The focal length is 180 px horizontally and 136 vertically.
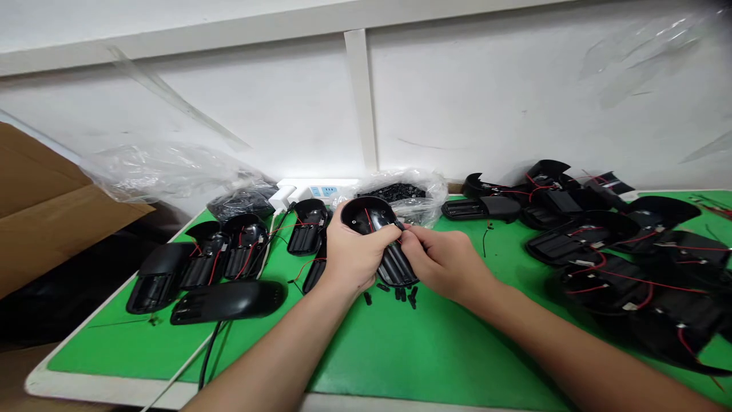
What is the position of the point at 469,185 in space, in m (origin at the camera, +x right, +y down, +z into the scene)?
(0.193, -0.053, 0.348)

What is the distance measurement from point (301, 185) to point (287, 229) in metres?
0.13

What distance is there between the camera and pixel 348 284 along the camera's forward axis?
0.18 metres

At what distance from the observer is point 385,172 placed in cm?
36.3

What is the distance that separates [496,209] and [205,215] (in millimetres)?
612

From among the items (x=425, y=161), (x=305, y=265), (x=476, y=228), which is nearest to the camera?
(x=305, y=265)

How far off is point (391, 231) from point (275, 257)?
0.786 feet

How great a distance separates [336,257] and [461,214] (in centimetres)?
24.7

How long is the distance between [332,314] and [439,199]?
10.51 inches

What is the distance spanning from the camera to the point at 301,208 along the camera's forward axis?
0.35 meters

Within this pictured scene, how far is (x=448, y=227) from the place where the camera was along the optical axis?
1.107ft

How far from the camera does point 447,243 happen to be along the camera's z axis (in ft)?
0.59

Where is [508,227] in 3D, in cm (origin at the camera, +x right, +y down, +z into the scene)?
(25.2, 5.1, 32.9)

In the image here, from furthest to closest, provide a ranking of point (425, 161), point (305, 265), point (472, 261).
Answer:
point (425, 161) > point (305, 265) > point (472, 261)

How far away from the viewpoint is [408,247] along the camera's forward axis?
0.18 metres

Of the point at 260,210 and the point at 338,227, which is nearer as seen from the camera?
the point at 338,227

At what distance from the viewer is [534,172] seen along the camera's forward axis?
332 millimetres

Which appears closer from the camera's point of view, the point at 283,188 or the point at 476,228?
the point at 476,228

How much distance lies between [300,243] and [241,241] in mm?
125

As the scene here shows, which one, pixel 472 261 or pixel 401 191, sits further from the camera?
pixel 401 191

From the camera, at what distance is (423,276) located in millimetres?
173

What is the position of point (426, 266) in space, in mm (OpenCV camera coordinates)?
(54, 76, 172)

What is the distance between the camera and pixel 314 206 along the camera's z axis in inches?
14.31
